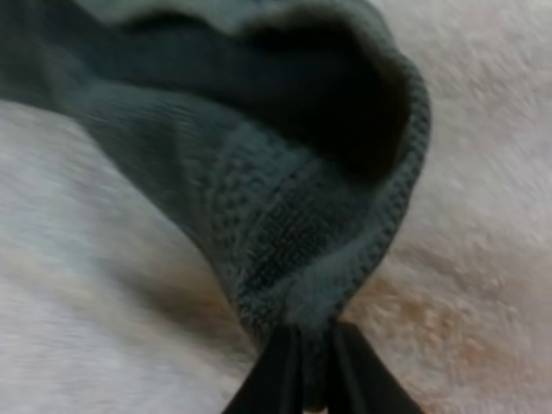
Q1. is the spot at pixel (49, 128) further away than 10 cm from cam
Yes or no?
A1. Yes

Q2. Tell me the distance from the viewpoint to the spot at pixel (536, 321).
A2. Roughly 24.2 cm

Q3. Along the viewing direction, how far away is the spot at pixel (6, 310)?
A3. Roughly 22.2 cm

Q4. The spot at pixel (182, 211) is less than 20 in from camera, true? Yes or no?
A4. Yes

